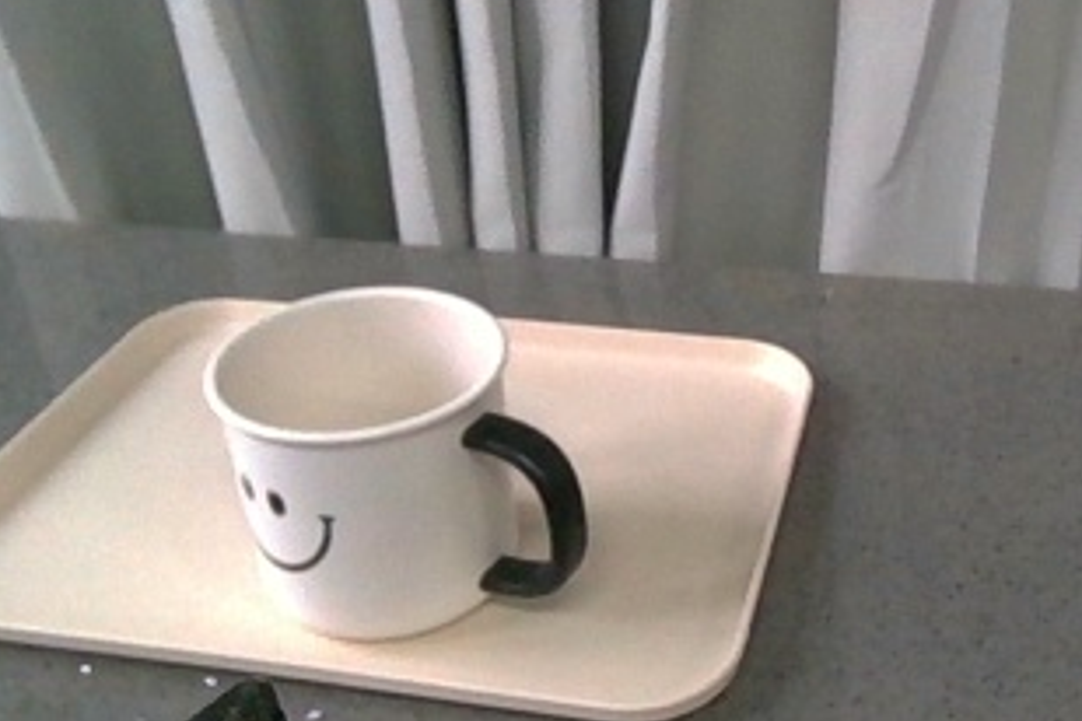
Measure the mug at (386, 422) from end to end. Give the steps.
Actual size ≈ 12.0 cm
Edges: (347, 293), (447, 621)
Size in the image = √((447 − 347)² + (621 − 293)²) = 343 px
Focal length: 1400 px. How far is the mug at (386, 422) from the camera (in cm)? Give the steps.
Distance from the camera = focal length × actual size ÷ size in the image = 1400 × 12.0 ÷ 343 = 49.0 cm
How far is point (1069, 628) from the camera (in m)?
0.468
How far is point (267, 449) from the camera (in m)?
0.423
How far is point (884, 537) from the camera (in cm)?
51.3
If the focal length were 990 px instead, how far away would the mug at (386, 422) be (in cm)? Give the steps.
Distance from the camera = focal length × actual size ÷ size in the image = 990 × 12.0 ÷ 343 = 34.6 cm
